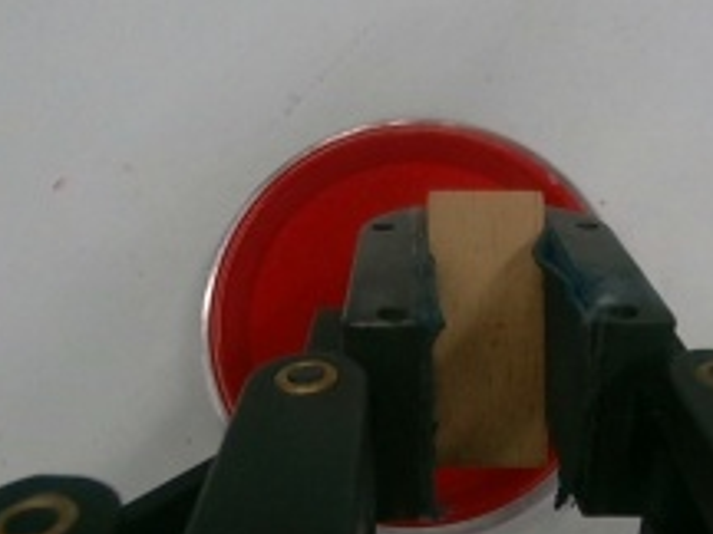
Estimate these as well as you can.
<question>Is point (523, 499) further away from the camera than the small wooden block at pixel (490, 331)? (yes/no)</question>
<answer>Yes</answer>
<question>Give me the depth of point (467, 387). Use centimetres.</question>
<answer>Approx. 10.1 centimetres</answer>
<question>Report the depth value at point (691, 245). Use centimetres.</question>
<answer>Approx. 14.2 centimetres</answer>
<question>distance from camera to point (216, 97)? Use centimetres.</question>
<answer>Approx. 16.8 centimetres</answer>
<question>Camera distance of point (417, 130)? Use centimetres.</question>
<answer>Approx. 14.2 centimetres</answer>
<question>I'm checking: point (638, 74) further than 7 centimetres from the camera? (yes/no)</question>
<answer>Yes</answer>
